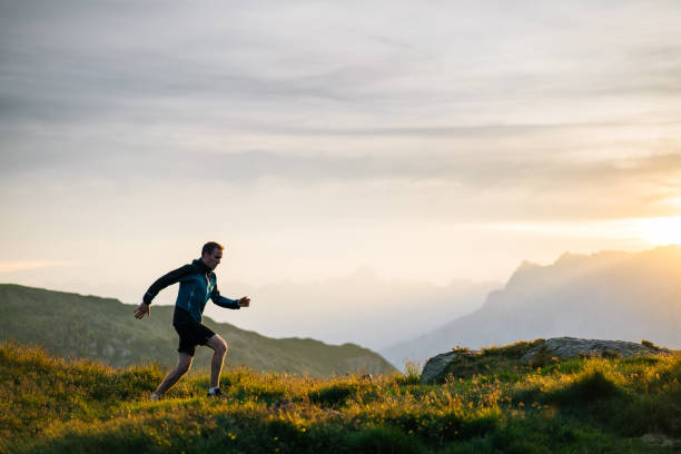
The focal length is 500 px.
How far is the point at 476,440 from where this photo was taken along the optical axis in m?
6.87

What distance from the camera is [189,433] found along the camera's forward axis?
680cm

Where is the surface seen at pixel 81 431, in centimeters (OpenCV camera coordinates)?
(-394, 311, 755)

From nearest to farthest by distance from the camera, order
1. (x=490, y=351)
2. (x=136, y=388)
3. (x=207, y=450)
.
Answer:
(x=207, y=450) < (x=136, y=388) < (x=490, y=351)

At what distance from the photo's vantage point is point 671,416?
24.9ft

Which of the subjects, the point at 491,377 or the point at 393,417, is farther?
the point at 491,377

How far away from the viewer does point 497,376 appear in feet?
37.8

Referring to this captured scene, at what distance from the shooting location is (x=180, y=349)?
33.0ft

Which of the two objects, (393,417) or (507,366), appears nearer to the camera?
(393,417)

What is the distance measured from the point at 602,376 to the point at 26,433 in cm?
1016

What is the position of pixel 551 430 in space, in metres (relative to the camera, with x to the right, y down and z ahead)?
(3.13, 3.02, 7.36)

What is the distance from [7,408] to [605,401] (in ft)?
36.4

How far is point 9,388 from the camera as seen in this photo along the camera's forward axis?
10930 millimetres

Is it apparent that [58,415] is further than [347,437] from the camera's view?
Yes

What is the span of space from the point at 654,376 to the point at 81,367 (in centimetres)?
1276

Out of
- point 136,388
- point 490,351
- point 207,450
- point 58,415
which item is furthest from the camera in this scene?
point 490,351

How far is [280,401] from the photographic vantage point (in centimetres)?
831

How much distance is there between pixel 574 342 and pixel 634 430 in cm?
656

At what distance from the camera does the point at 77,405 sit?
10.5 meters

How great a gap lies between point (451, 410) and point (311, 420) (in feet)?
6.97

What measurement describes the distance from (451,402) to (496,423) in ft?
2.57

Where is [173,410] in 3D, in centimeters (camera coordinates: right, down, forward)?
(-267, 292, 791)

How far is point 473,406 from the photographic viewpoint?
848 cm
